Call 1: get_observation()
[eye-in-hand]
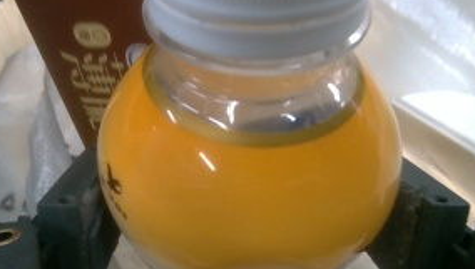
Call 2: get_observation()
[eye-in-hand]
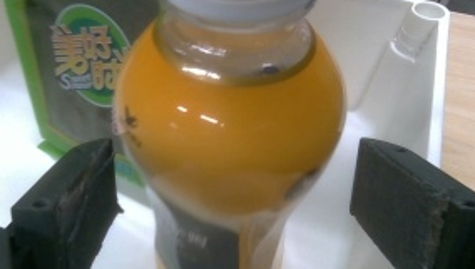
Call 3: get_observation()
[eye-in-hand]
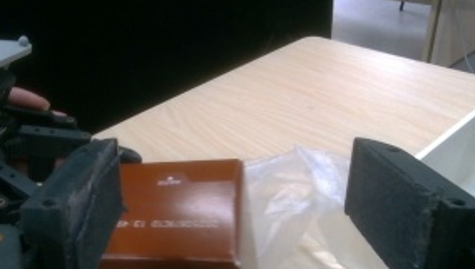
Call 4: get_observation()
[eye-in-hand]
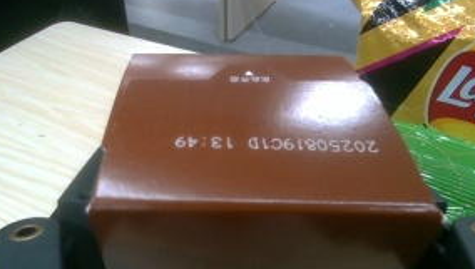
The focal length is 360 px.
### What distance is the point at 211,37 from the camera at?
180.0 cm

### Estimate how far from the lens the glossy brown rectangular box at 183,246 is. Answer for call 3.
10.9 cm

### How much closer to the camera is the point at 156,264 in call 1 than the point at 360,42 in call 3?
212.5 cm

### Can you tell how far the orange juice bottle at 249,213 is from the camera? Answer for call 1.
6.0 cm

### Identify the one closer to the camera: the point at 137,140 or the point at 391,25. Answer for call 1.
The point at 137,140

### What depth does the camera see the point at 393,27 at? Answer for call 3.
231.7 cm

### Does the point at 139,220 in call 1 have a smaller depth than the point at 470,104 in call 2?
Yep

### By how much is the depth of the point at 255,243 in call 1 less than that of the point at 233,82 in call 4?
3.1 cm

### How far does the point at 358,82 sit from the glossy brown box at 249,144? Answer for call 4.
3.8 cm

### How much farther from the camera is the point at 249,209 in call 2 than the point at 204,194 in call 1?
3.8 cm

